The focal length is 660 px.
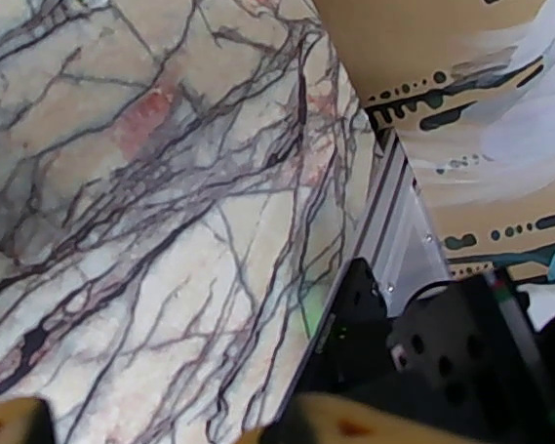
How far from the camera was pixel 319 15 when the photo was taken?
61.0cm

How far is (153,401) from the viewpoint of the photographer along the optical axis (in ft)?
1.084

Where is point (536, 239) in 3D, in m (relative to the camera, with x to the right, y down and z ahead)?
(0.324, 0.034, 0.762)

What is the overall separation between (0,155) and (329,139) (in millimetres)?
345

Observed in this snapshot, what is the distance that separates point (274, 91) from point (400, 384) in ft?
1.273

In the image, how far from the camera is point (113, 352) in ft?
1.026

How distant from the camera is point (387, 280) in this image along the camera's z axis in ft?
2.044

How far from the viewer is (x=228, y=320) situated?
399mm

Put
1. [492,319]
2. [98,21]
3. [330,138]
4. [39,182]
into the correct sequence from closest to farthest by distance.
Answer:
1. [492,319]
2. [39,182]
3. [98,21]
4. [330,138]

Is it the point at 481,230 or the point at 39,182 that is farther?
the point at 481,230

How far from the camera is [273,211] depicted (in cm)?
46.4

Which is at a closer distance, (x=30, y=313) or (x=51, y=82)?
(x=30, y=313)

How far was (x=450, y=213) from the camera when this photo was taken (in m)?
0.776

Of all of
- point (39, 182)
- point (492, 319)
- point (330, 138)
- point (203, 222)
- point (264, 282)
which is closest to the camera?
point (492, 319)

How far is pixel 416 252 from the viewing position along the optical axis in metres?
0.713

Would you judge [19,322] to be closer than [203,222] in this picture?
Yes

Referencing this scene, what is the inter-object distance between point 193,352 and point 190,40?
0.660ft

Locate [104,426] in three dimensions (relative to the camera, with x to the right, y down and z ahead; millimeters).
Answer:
(-80, 103, 299)

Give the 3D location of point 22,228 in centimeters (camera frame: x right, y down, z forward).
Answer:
(-11.3, 0.5, 27.7)

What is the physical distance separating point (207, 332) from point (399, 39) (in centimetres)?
42.0

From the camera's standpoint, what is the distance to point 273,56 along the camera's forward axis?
0.512 meters

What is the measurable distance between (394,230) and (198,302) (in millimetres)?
334

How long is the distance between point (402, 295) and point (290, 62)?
267mm
